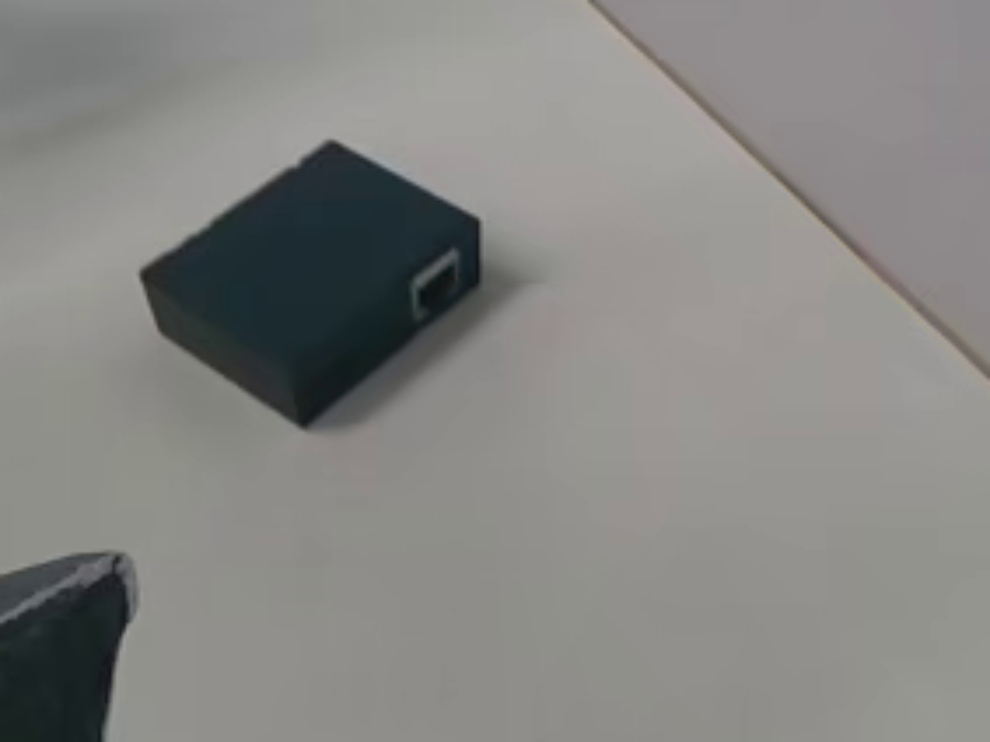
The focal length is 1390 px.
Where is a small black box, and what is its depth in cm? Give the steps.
Pixel: (337, 260)
Edges: (205, 363), (421, 190)
Span in the image = √((421 − 205)² + (363 − 190)²) = 277 px
True span ≈ 5.7 cm
Depth = focal length × true span ÷ span in the image = 1390 × 5.7 ÷ 277 = 28.6 cm
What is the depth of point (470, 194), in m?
0.308
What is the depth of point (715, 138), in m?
0.320
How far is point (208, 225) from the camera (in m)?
0.277
